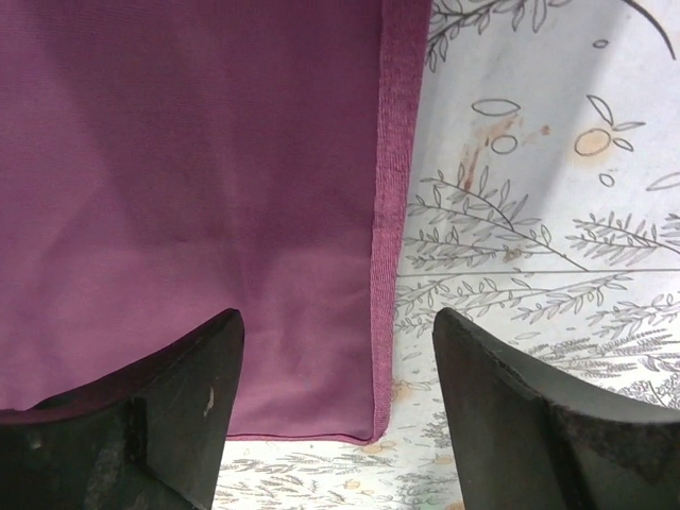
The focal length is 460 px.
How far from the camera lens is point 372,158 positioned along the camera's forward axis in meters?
0.119

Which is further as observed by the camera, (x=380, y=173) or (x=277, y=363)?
(x=277, y=363)

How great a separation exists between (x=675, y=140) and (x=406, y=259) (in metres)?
0.077

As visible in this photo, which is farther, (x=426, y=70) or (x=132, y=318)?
(x=132, y=318)

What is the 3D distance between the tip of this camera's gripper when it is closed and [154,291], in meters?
0.063

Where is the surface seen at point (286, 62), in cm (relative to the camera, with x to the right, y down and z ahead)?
(-1.2, -4.2, 10.1)

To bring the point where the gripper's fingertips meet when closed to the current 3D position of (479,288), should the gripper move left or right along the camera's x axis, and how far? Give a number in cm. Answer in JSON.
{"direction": "right", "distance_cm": 4.9}

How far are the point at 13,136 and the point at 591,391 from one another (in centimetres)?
14.0

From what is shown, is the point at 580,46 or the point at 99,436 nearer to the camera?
the point at 99,436

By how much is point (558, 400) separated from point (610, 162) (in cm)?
7.6

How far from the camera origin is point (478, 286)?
156 mm

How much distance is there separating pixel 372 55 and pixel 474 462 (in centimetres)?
9.4

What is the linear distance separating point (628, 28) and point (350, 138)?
0.209 feet

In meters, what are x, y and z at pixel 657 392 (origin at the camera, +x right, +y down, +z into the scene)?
(0.149, 0.065, 0.213)

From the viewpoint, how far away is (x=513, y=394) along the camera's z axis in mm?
80

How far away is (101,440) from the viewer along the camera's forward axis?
62 mm

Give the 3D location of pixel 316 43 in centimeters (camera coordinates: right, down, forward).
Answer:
(-0.5, -4.5, 9.8)

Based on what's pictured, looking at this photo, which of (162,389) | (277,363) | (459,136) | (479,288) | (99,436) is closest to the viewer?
(99,436)

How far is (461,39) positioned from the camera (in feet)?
0.320

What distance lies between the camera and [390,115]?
0.358ft

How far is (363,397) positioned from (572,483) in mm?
157

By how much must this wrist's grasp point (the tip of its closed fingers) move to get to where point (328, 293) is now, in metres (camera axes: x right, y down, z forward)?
(-0.003, -0.007, 0.009)

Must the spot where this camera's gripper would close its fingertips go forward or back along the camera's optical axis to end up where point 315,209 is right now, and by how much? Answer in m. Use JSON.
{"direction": "back", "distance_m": 0.018}

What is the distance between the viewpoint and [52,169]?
0.120 metres

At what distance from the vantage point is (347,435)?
0.242 meters

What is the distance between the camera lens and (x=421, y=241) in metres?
0.140

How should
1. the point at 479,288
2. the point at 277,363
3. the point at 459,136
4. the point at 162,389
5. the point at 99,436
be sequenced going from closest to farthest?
the point at 99,436 < the point at 162,389 < the point at 459,136 < the point at 479,288 < the point at 277,363
